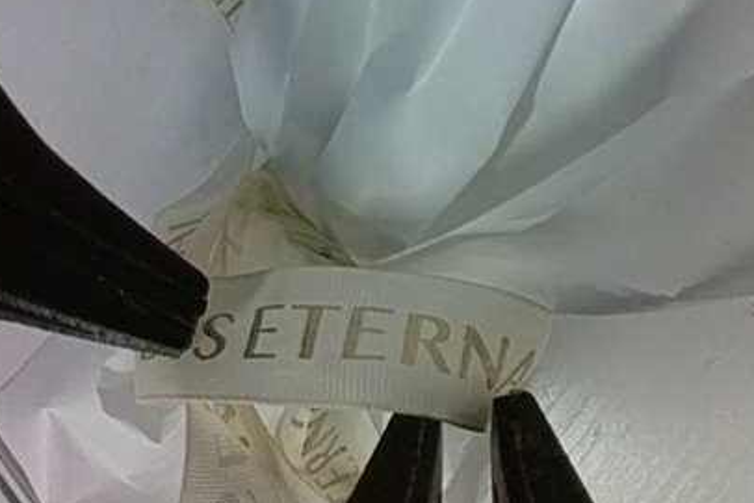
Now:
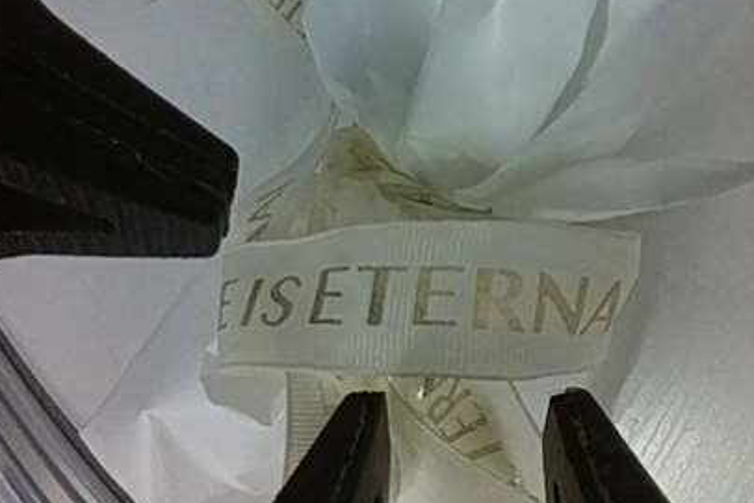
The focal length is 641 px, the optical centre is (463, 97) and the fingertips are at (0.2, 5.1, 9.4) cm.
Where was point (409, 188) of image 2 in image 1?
[313, 238]
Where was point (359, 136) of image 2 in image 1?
[270, 178]
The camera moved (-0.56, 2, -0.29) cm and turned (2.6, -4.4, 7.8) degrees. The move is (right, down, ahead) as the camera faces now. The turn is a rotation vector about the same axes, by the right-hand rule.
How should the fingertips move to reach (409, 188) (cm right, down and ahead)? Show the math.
Match in image 1: (313, 238)
Lens distortion: small
With the camera's turn undone = (313, 238) rotated by (-2.6, 4.4, -7.8) degrees = (385, 282)
Disparity in y = 282 − 188 = 94 px
Pixels from centre = 282 − 97 = 185 px
Depth = (focal length × move down − pixels from centre × move ahead) ÷ disparity = (641 × 2 − 185 × (-0.29)) ÷ 94 = (1282 − (-53.65)) ÷ 94 = 1335.65 ÷ 94 = 14.2 cm
Right of the camera = (x − centre x) × depth ÷ focal length = (409 − 463) × 14.2 ÷ 641 = -1.2 cm
Down from the camera = (y − centre y) × depth ÷ focal length = (188 − 97) × 14.2 ÷ 641 = 2.0 cm
Offset = (right, down, depth) − fingertips = (-1.2, 2.0, 14.2) − (0.2, 5.1, 9.4) = (-1.4, -3.1, 4.8) cm
Would the fingertips close on that exact spot? no
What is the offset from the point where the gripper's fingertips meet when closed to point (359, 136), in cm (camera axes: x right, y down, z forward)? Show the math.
Match in image 1: (270, 178)
Lens distortion: small
With the camera's turn undone = (270, 178) rotated by (-2.6, 4.4, -7.8) degrees = (336, 228)
Disparity in y = 228 − 136 = 92 px
Pixels from centre = 228 − 97 = 131 px
Depth = (focal length × move down − pixels from centre × move ahead) ÷ disparity = (641 × 2 − 131 × (-0.29)) ÷ 92 = (1282 − (-37.99)) ÷ 92 = 1319.99 ÷ 92 = 14.3 cm
Right of the camera = (x − centre x) × depth ÷ focal length = (359 − 463) × 14.3 ÷ 641 = -2.3 cm
Down from the camera = (y − centre y) × depth ÷ focal length = (136 − 97) × 14.3 ÷ 641 = 0.9 cm
Offset = (right, down, depth) − fingertips = (-2.3, 0.9, 14.3) − (0.2, 5.1, 9.4) = (-2.5, -4.2, 4.9) cm
Would the fingertips close on that exact spot? no
